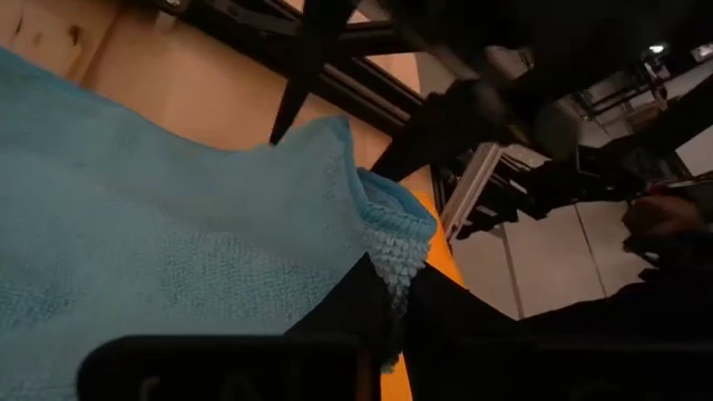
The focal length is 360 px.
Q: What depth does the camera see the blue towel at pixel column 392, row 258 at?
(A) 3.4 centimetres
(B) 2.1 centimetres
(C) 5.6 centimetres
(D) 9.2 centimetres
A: (D) 9.2 centimetres
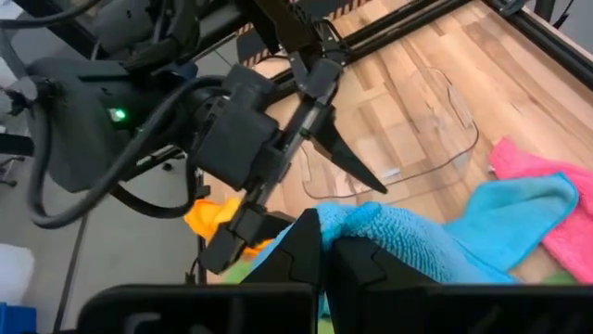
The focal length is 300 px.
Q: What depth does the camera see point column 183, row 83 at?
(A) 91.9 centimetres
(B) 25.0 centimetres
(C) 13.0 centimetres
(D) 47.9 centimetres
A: (B) 25.0 centimetres
